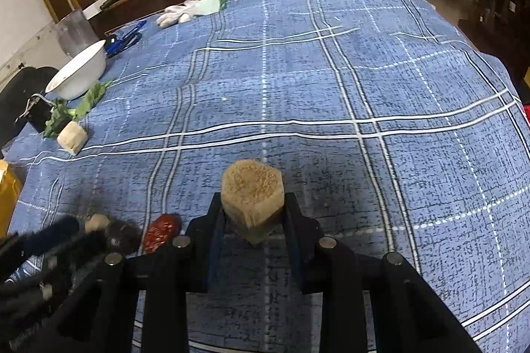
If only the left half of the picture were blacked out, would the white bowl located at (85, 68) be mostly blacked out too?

yes

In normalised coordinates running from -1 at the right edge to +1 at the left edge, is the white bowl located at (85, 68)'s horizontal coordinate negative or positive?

positive

